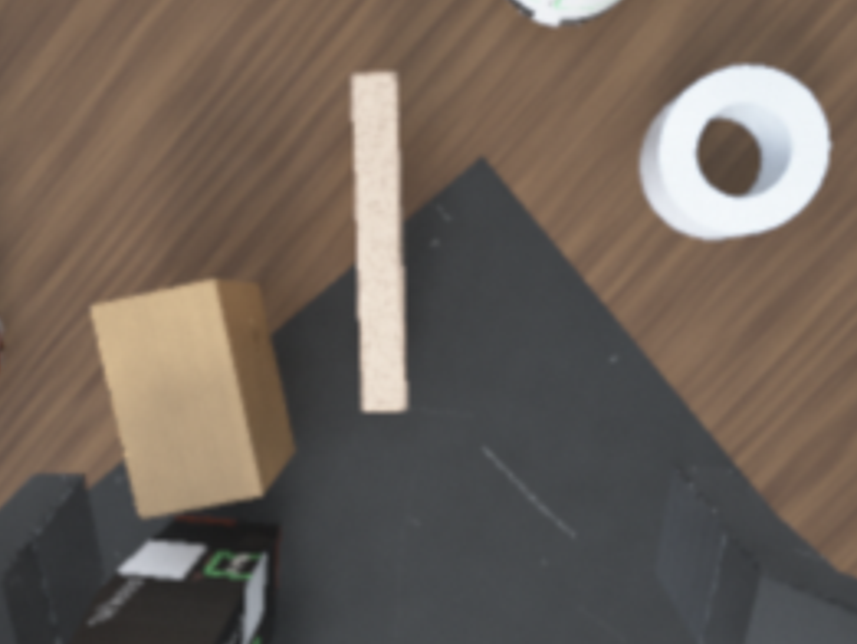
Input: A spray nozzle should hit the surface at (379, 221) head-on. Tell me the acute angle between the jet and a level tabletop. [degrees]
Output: 89 degrees
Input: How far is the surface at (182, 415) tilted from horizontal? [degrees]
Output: 0 degrees
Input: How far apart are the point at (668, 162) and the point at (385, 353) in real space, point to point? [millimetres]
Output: 123 mm
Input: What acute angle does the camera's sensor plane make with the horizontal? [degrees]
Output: 3 degrees
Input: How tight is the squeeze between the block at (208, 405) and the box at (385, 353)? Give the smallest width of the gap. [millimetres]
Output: 36 mm
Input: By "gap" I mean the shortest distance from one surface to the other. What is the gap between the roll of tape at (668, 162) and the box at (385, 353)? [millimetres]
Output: 88 mm
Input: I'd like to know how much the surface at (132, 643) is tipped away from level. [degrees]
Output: 90 degrees
